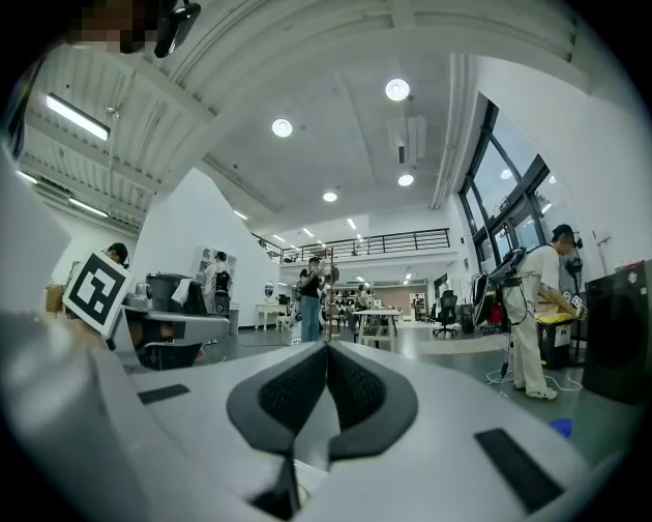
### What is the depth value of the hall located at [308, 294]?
Its depth is about 271.1 centimeters.

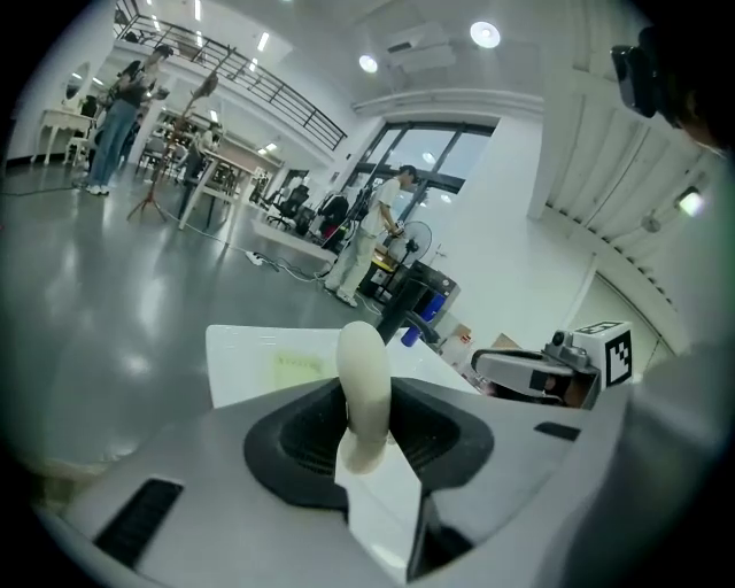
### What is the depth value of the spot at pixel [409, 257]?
Its depth is about 287.9 centimeters.

